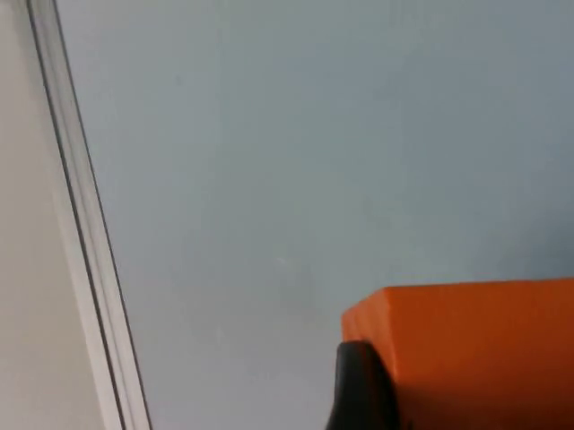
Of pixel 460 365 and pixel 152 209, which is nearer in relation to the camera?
pixel 460 365

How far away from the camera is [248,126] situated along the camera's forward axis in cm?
24.0

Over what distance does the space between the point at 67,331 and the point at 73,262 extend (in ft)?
0.096

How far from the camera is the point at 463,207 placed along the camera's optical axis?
251mm

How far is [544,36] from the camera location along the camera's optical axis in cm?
26.4

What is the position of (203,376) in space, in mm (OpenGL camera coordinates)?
(-37, -64, -232)

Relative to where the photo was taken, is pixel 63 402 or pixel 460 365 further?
pixel 63 402

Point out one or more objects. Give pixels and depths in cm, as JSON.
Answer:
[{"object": "orange cube", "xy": [475, 344], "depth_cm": 10.8}]

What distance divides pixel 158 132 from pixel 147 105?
0.040 ft

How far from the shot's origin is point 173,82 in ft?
0.776

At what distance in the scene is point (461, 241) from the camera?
0.250 metres

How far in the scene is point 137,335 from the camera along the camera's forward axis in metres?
0.230

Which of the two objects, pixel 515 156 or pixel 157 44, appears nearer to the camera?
pixel 157 44

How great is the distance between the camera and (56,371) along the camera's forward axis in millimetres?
230

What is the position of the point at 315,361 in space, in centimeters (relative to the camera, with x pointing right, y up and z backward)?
(1.1, -5.9, -23.8)

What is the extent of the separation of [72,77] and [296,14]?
0.100 meters

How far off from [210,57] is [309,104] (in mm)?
48

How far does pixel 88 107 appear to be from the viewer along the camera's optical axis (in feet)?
0.760
